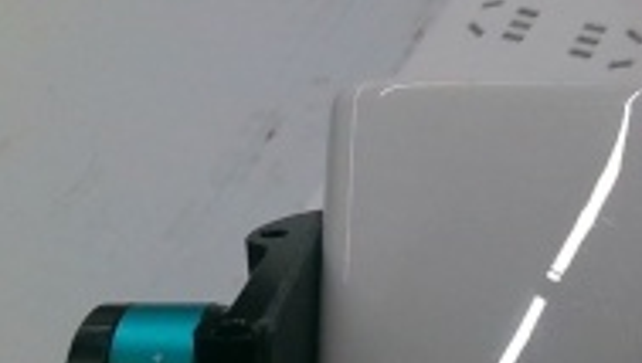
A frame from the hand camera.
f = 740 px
I'd like the distance from the camera to pixel (56, 66). Measure in millimeters. Return JSON.
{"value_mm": 372}
What's the distance from my viewpoint to pixel (280, 357) in millimeters? Return JSON.
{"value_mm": 77}
Check whether the distance from the camera to pixel (151, 195) is below 680mm. Return JSON.
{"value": true}
how far away is pixel (144, 293) from pixel (253, 171)
Measure in millimeters. Return JSON.
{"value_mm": 61}
